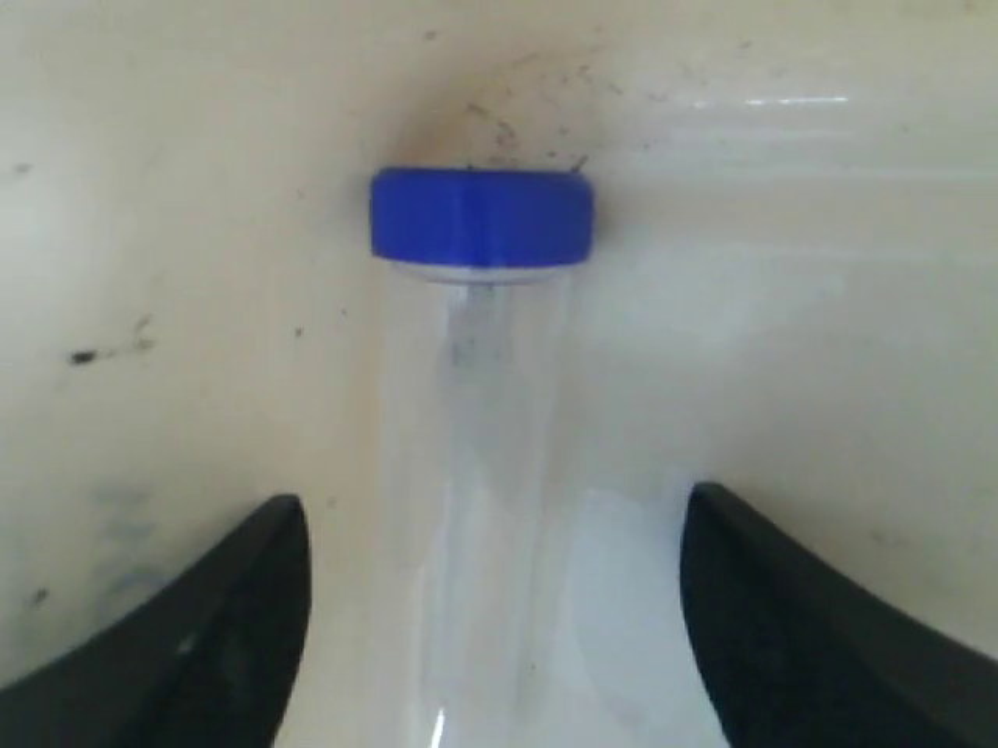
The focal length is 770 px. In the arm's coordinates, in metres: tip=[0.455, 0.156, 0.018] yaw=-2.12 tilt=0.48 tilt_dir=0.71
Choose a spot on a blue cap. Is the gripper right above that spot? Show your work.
Blue cap: at (481, 215)
Where the gripper would land: (532, 507)
Offset right in the picture ≈ 0.004 m
Offset up in the picture ≈ 0.051 m
Picture right, in the arm's axes = (cos(yaw), sin(yaw)) = (cos(-2.12), sin(-2.12)) = (-0.522, -0.853)
Picture up, in the arm's axes = (-sin(yaw), cos(yaw)) = (0.853, -0.522)
Move = offset right · picture right + offset up · picture up = 0.004 · (-0.522, -0.853) + 0.051 · (0.853, -0.522) = (0.041, -0.030) m
Goal = tip + move = (0.455, 0.156) + (0.041, -0.030) = (0.496, 0.126) m
Distance to move = √(0.041² + (-0.030)²) = 0.051 m
Lined up (within 0.02 m)? 0.051 ≥ 0.02, so no
